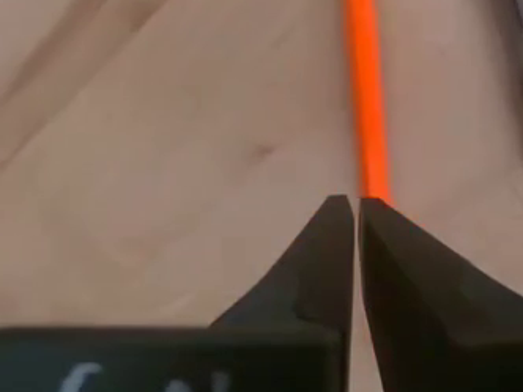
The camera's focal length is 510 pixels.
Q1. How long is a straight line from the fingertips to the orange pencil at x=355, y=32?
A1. roughly 54 mm

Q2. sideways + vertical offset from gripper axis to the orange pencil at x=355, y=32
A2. right 6 mm, up 35 mm

